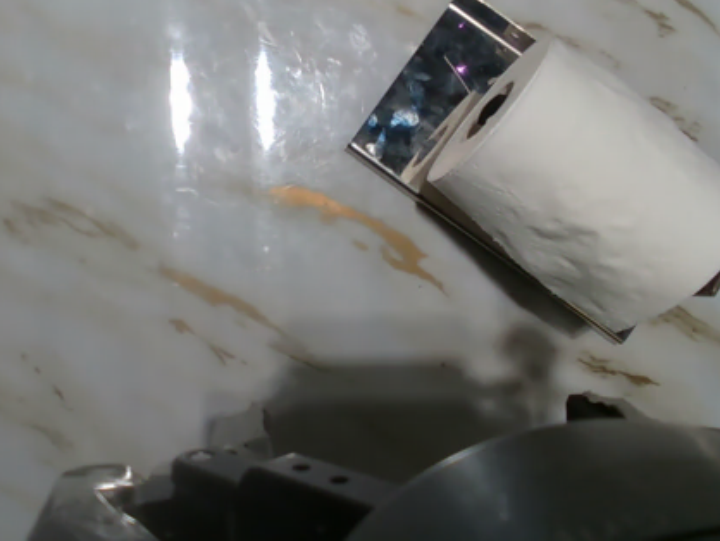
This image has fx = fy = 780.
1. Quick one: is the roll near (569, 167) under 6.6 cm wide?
no
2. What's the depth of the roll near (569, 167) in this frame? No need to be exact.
It's about 31 cm away.
